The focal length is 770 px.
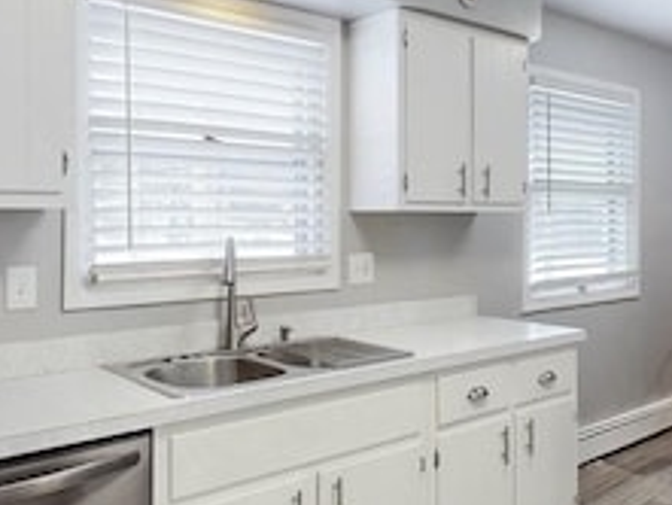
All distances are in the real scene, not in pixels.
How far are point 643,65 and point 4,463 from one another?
3.98m

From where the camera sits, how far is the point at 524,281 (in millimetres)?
3764

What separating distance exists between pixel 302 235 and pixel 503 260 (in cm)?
116

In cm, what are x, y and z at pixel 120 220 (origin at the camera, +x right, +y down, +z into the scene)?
(-65, -11, 251)

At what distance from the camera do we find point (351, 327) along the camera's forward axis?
9.88 ft

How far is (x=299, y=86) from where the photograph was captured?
9.51 ft

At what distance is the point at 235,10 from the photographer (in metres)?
2.69

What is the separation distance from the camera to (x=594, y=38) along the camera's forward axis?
13.4 feet

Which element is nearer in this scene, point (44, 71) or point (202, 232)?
point (44, 71)

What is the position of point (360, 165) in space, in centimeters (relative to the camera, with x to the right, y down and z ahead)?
(11, -34, 297)

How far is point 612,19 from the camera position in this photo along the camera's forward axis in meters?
3.98

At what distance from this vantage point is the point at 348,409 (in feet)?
7.49

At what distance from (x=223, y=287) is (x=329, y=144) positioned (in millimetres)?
699

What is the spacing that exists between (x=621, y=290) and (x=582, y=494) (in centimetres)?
124

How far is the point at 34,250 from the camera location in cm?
233

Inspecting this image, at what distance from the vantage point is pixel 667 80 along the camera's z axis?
4562 mm

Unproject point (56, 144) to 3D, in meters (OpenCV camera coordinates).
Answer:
(-0.70, -0.28, 2.09)

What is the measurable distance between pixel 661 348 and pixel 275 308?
109 inches

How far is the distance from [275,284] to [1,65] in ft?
3.85
